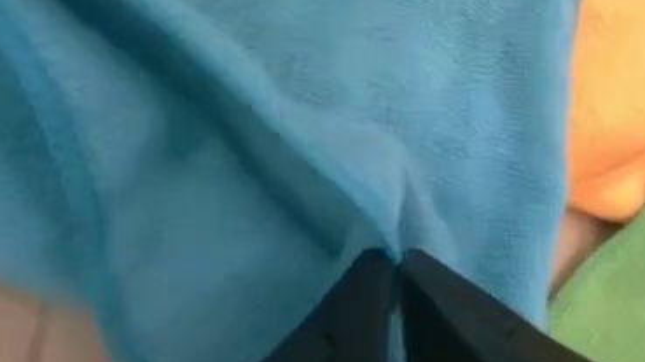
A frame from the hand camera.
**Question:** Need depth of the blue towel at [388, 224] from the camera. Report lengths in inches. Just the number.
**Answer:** 4.5

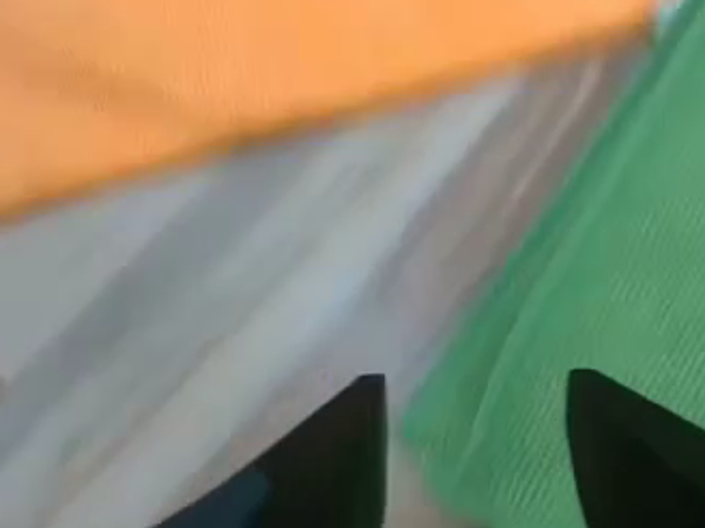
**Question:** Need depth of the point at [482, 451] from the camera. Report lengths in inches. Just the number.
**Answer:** 6.5

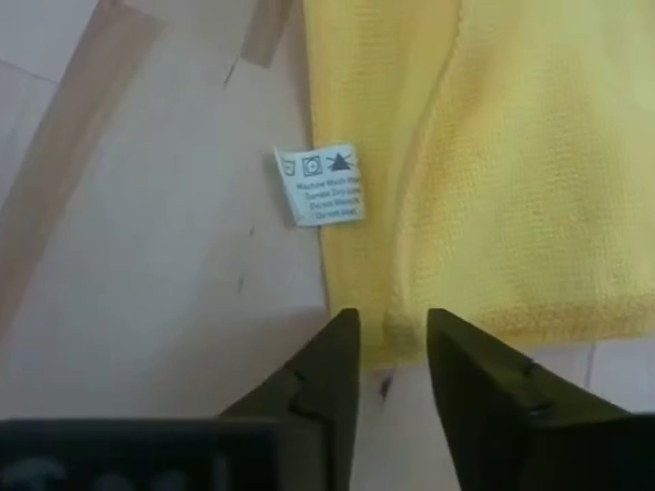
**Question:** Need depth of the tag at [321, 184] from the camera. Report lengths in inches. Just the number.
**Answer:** 4.8

